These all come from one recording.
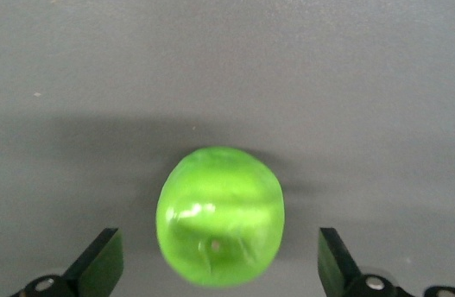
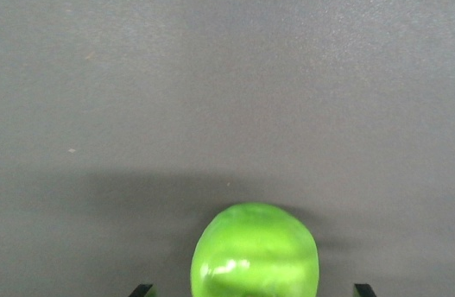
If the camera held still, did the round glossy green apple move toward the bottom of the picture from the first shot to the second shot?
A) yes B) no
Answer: A
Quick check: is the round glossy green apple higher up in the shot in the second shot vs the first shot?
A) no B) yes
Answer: A
